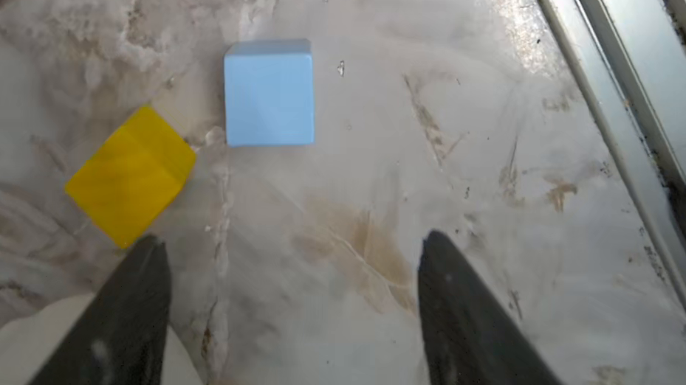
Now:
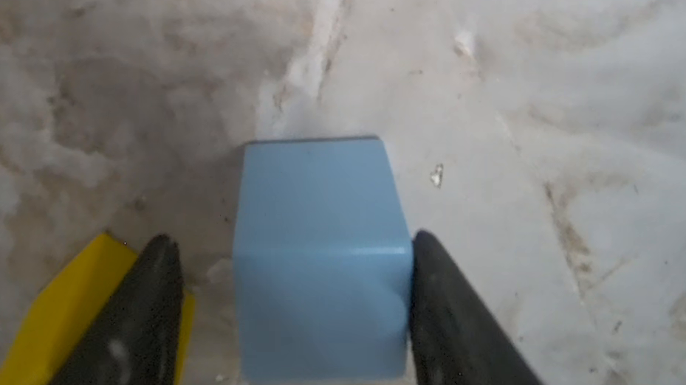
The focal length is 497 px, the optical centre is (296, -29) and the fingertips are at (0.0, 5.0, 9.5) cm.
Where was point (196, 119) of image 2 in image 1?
[206, 27]
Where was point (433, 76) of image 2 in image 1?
[334, 3]
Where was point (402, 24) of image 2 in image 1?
out of view
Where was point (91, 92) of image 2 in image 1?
[151, 9]
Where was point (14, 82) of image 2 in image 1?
[111, 2]
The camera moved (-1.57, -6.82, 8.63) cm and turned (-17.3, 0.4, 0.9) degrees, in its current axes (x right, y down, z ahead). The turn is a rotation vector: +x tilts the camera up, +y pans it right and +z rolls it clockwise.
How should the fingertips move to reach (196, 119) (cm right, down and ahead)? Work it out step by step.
Match in image 1: (206, 27)
Lens distortion: small
Corrected for the turn = (206, 27) rotated by (17.3, -0.4, -0.9) degrees = (201, -123)
Parallax in y = -123 - 119 = -242 px
Pixels from centre = -123 - (-29) = -94 px
Depth = (focal length · move down - pixels from centre · move ahead) / parallax = (497 · (-6.82) - (-94) · 8.63) / (-242) = (-3389.54 - (-811.22)) / (-242) = -2578.32 / (-242) = 10.7 cm
Right of the camera ≈ -2.2 cm
Down from the camera ≈ 3.0 cm
Offset = (right, down, depth) - fingertips = (-2.2, 3.0, 10.7) - (0.0, 5.0, 9.5) = (-2.2, -2.0, 1.2) cm
Would closing now pinch that exact spot? no
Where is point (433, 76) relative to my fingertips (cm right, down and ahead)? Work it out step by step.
Match in image 1: (334, 3)
Lens distortion: small
Corrected for the turn = (334, 3) rotated by (17.3, -0.4, -0.9) degrees = (331, -150)
Parallax in y = -150 - 76 = -226 px
Pixels from centre = -150 - (-29) = -121 px
Depth = (focal length · move down - pixels from centre · move ahead) / parallax = (497 · (-6.82) - (-121) · 8.63) / (-226) = (-3389.54 - (-1044.23)) / (-226) = -2345.31 / (-226) = 10.4 cm
Right of the camera = (x - centre x) · depth / focal length = (433 - 296) · 10.4 / 497 = 2.9 cm
Down from the camera = (y - centre y) · depth / focal length = (76 - (-29)) · 10.4 / 497 = 2.2 cm
Offset = (right, down, depth) - fingertips = (2.9, 2.2, 10.4) - (0.0, 5.0, 9.5) = (2.9, -2.8, 0.9) cm
Would closing now pinch that exact spot? no
